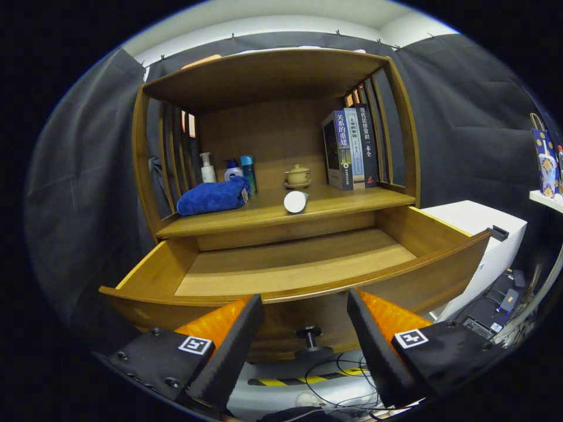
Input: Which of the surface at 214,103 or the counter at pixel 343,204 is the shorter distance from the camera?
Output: the counter at pixel 343,204
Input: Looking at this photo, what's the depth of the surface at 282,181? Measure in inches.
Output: around 28.0 in
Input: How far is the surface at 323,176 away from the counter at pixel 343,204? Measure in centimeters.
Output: around 37.1 cm
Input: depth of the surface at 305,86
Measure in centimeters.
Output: around 50.5 cm
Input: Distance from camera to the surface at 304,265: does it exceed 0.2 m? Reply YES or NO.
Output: YES
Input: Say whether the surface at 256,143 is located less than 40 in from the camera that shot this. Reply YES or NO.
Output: YES
